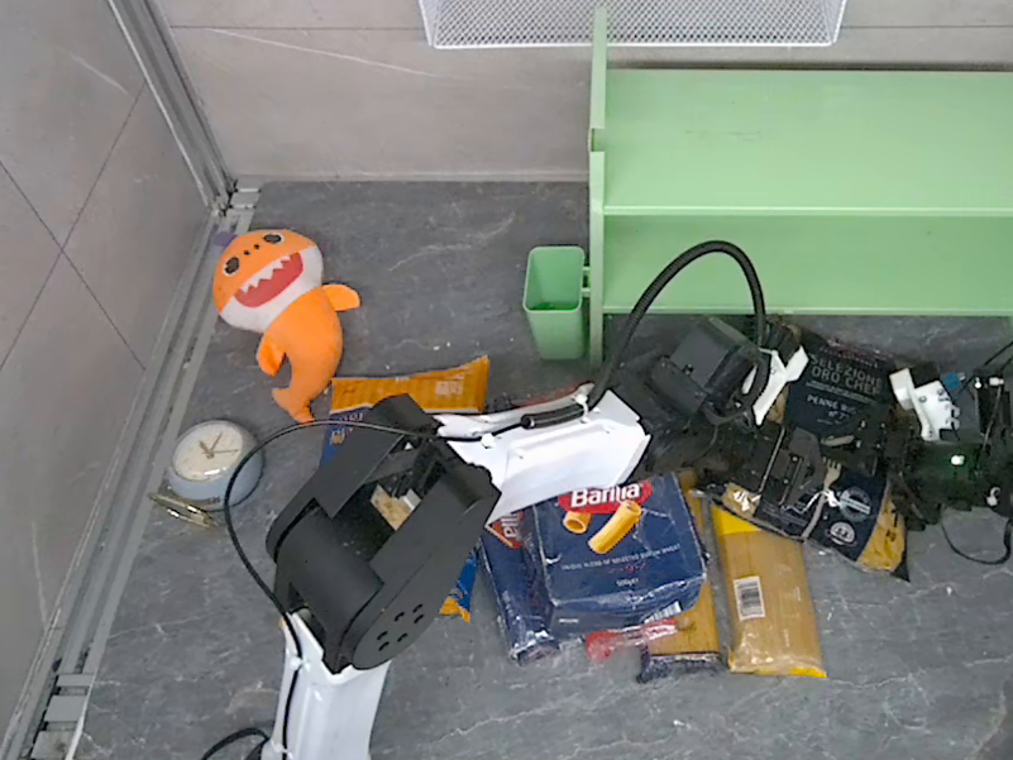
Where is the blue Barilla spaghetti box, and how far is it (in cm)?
(526, 631), 82.6 cm
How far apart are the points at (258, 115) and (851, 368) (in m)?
0.800
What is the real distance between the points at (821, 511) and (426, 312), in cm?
51.1
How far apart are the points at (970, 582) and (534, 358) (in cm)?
50.7
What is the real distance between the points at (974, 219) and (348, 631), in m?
0.810
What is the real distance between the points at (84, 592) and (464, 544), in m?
0.651
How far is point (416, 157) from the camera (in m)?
1.241
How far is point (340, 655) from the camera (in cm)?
50.2
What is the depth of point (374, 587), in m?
0.497
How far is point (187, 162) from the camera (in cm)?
120.2
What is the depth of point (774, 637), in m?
0.830
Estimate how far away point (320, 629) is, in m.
0.516
